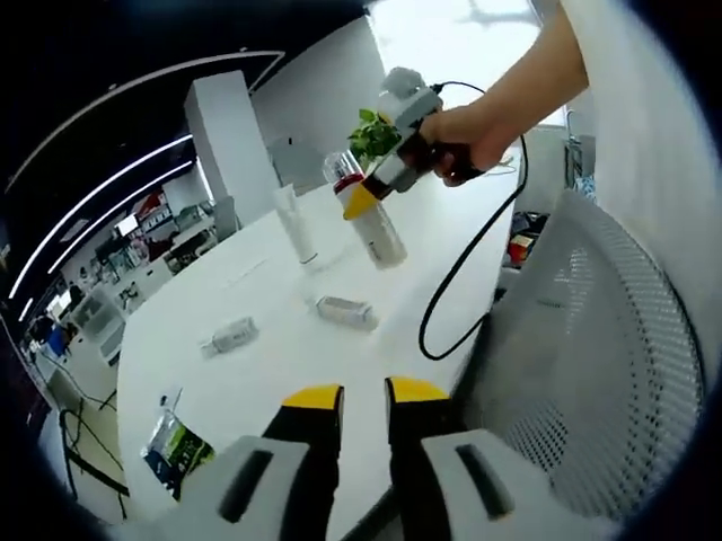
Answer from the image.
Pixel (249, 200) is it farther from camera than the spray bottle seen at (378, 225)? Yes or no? Yes.
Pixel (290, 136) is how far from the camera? 312.9 cm.
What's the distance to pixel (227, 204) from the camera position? 185.4 cm.
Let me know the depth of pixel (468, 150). 22.3 cm.
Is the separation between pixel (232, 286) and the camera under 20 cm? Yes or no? No.
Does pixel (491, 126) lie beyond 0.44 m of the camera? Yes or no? No.
